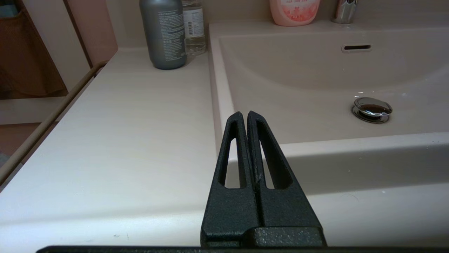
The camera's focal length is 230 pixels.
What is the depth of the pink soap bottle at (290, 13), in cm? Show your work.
Physical size ≈ 9.9 cm
Edges: (271, 13), (316, 13)
Size in pixels = 316 - 271 = 45 px
Distance = focal length × physical size / size in pixels = 230 × 9.9 / 45 = 50.6 cm
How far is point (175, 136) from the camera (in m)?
0.305
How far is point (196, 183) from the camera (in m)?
0.245
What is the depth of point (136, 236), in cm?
20.0
